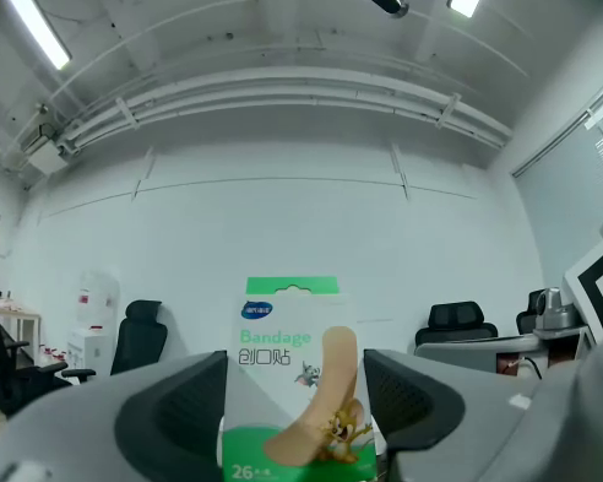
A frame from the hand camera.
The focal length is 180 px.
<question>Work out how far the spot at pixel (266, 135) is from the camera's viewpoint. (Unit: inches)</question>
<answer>around 67.3 in</answer>
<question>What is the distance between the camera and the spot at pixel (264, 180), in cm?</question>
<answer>around 148.2 cm</answer>
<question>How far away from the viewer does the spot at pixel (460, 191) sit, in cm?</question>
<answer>around 158.7 cm</answer>
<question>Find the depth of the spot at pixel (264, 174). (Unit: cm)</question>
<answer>around 150.7 cm</answer>
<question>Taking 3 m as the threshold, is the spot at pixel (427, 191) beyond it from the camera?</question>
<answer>no</answer>
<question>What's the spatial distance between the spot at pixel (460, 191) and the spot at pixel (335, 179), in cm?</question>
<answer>around 137.0 cm</answer>
